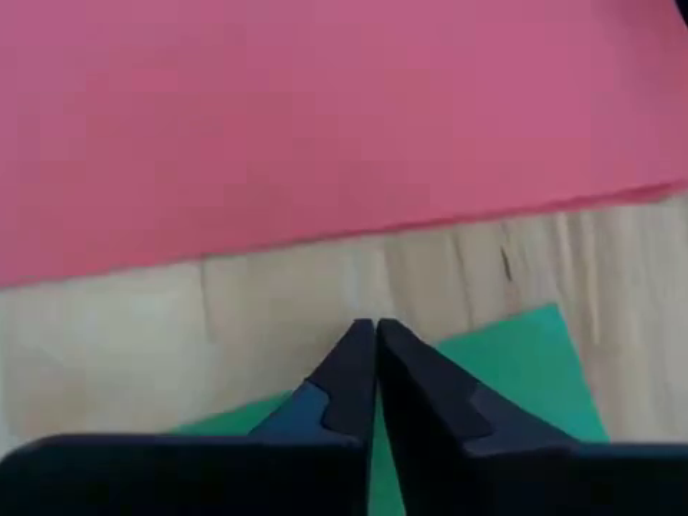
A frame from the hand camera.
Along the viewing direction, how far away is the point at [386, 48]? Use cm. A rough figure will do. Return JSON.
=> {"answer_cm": 12}
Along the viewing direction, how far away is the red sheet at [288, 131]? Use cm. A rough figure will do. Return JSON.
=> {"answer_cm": 11}
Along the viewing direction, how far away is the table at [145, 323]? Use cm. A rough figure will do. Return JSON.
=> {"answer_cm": 10}
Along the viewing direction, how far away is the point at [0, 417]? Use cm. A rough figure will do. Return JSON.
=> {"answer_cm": 9}
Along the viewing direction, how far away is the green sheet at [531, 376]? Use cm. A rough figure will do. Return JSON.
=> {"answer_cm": 12}
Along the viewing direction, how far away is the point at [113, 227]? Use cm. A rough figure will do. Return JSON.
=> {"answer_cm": 10}
